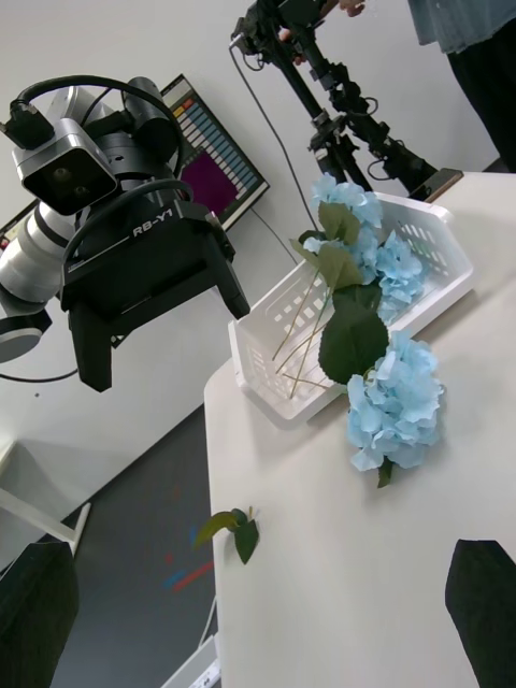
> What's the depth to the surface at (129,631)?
Relative to the camera, the surface at (129,631) sits at a depth of 177.3 cm.
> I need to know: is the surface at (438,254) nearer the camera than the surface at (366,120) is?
yes
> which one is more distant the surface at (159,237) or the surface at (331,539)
Between the surface at (159,237) and the surface at (331,539), the more distant from the lens is the surface at (331,539).
